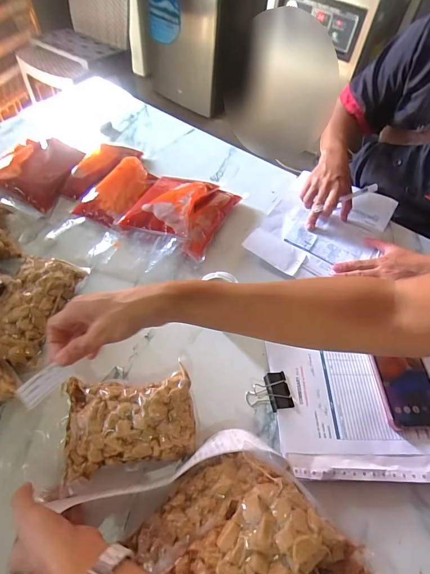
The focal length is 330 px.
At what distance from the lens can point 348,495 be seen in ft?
1.311

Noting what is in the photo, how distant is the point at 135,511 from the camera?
388mm

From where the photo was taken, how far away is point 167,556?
0.309 metres

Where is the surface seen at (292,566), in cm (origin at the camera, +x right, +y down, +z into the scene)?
(6.2, 22.5, 26.5)

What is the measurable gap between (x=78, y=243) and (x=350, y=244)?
0.506 m

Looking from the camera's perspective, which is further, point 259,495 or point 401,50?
point 401,50

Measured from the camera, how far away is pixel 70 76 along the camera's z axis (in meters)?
1.365

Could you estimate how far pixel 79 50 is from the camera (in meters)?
1.426

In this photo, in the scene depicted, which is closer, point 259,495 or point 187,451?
point 259,495

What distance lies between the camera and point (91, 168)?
0.656 meters

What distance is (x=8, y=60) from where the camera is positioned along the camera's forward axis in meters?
1.476

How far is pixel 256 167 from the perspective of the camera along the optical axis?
742 millimetres

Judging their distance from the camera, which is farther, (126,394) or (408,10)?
(408,10)

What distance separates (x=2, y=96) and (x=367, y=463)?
2085 millimetres

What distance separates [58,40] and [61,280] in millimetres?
1519

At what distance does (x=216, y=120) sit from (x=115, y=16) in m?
0.709

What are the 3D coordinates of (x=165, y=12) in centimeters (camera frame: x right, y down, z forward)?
(-25.9, -142.9, 171.6)

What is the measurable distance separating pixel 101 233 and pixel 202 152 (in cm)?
35.9

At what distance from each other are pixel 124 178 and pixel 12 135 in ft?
1.118

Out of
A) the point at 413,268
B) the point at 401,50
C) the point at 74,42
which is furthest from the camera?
the point at 74,42

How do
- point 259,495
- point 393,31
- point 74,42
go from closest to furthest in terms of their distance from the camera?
point 259,495, point 74,42, point 393,31

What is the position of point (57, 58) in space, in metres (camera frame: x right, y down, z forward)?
(-0.676, -0.981, 1.417)

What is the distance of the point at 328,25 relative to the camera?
1.490m
